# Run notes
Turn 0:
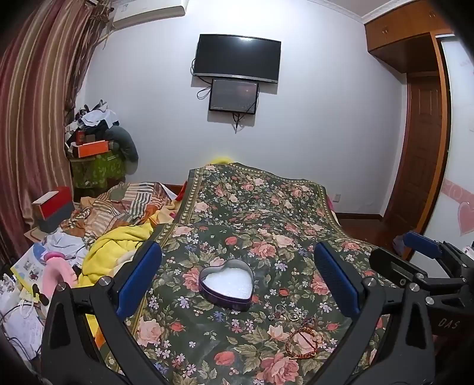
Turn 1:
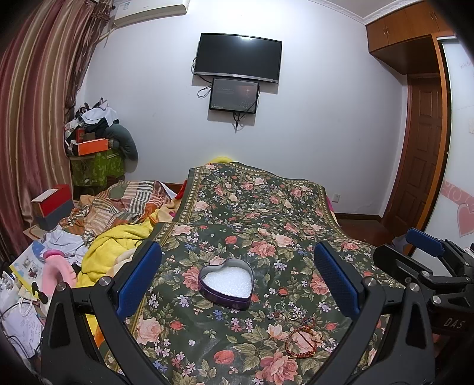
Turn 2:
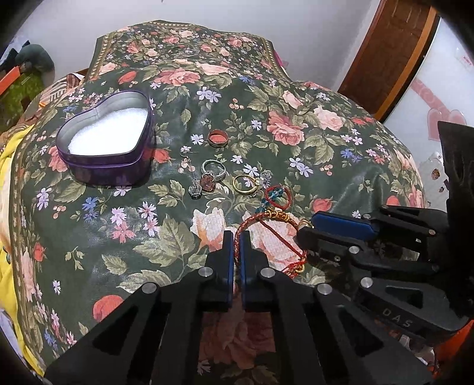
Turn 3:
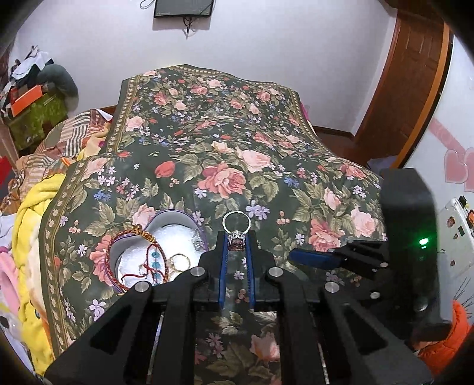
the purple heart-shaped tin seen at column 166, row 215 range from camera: 168 mm.
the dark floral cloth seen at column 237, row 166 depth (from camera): 253 mm.
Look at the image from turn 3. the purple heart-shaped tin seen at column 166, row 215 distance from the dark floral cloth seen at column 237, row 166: 124 mm.
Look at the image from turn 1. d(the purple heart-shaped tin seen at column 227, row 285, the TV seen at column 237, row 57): 1611 mm.
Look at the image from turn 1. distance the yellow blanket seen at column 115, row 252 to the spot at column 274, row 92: 1604 mm.
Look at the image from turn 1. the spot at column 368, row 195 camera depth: 1827 mm.
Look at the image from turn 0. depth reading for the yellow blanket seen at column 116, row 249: 390 mm.
